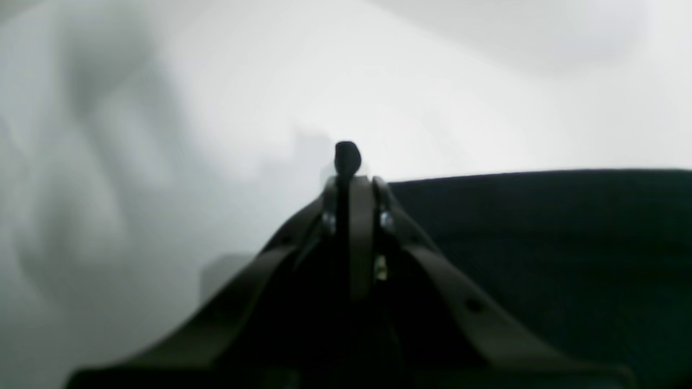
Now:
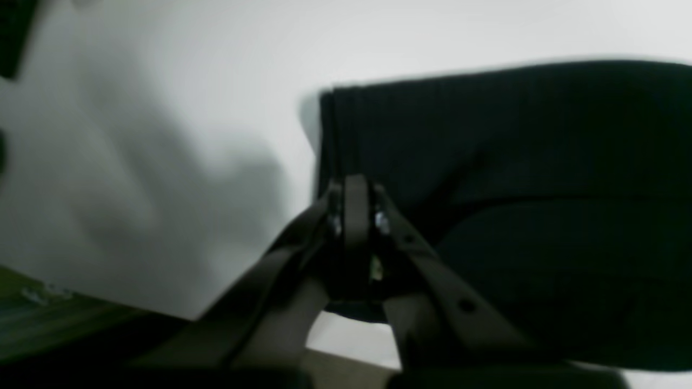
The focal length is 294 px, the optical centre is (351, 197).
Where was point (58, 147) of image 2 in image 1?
out of view
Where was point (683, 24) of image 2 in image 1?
out of view
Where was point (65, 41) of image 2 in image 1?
out of view
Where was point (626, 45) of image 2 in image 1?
out of view
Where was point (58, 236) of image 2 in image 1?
out of view
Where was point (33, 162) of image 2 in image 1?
out of view
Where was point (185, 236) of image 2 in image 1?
out of view
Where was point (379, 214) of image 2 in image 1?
on the gripper
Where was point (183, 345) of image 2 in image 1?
on the gripper
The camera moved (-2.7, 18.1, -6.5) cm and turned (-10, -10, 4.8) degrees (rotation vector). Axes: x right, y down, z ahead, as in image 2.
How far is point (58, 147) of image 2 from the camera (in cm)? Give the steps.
Match in image 1: out of view, so can't triangulate
Depth ≈ 30.9 cm
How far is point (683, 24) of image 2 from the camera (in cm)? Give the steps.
Match in image 1: out of view, so can't triangulate
Depth ≈ 14.5 cm
